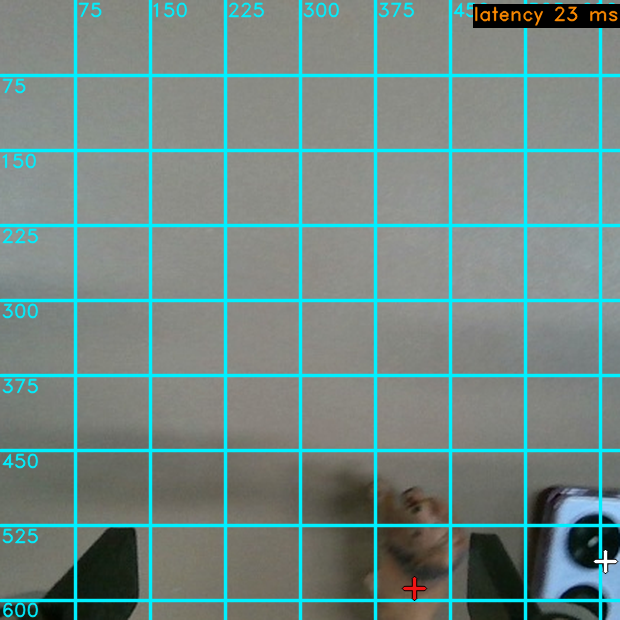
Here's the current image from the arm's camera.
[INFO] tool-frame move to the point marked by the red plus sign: Right: 0.043m, down: 0.046m and forward: 0.076m.
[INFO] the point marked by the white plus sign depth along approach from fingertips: 0.121m.
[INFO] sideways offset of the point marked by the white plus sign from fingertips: Right: 0.147m.
